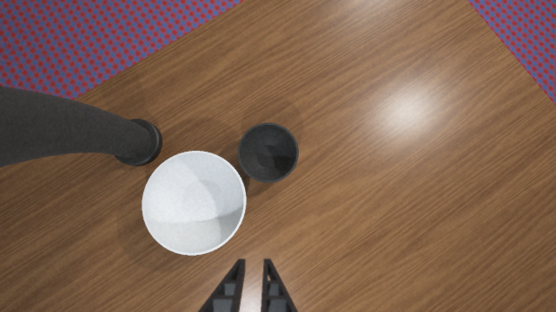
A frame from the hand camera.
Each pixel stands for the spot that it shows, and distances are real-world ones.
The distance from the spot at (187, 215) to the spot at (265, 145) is 0.198 meters.
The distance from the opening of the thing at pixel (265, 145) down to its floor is 0.046 meters.
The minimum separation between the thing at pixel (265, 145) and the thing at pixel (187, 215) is 0.010 meters.
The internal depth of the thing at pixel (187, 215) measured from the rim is 0.057 meters.
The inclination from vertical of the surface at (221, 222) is 57°.
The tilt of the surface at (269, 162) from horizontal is 1°.
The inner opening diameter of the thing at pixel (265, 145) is 0.101 meters.
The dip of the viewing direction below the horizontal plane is 81°.
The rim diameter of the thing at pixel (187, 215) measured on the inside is 0.166 meters.
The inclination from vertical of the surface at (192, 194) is 90°.
